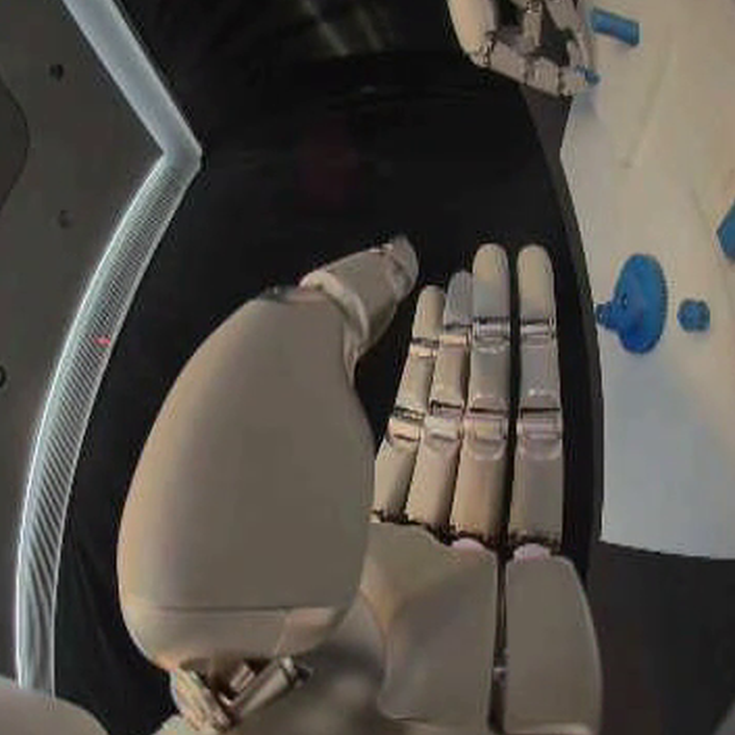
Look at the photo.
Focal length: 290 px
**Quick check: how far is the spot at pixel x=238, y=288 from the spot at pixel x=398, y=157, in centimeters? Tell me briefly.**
I'd say 62.8 centimeters.

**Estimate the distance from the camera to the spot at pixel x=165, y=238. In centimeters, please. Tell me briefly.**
Depth: 110.6 centimeters.

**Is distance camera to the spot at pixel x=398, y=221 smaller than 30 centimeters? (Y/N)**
N

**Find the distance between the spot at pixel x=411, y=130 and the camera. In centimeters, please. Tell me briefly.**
About 84.4 centimeters from the camera.

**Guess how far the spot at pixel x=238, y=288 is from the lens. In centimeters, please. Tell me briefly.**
Around 83.4 centimeters.

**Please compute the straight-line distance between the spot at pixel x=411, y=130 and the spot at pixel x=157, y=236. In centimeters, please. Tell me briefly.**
Approximately 126.6 centimeters.

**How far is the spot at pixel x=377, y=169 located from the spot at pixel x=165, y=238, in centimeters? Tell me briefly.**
roughly 107.4 centimeters

